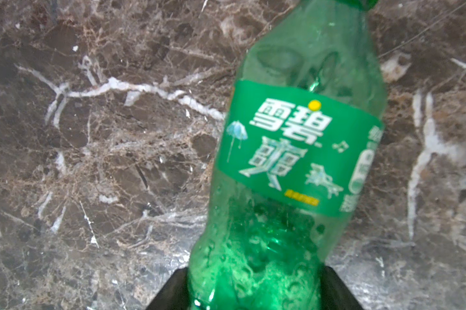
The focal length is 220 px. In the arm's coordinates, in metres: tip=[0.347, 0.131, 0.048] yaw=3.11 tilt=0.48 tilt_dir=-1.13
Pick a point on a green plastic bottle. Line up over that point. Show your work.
Green plastic bottle: pixel (303, 134)
Spot straight below the gripper: (251, 278)
Offset right in the picture ≈ 0.021 m
Offset up in the picture ≈ 0.058 m
Picture right, in the arm's axes = (cos(yaw), sin(yaw)) = (cos(3.11), sin(3.11)) = (-1.000, 0.032)
Picture up, in the arm's axes = (-sin(yaw), cos(yaw)) = (-0.032, -1.000)
Move = offset right * picture right + offset up * picture up = 0.021 * (-1.000, 0.032) + 0.058 * (-0.032, -1.000) = (-0.023, -0.057) m
New position = tip + move = (0.347, 0.131) + (-0.023, -0.057) = (0.324, 0.074) m
Length of the move = sqrt((-0.023)^2 + (-0.057)^2) = 0.061 m
Lined up to begin with (within 0.02 m)? 0.061 >= 0.02, so no
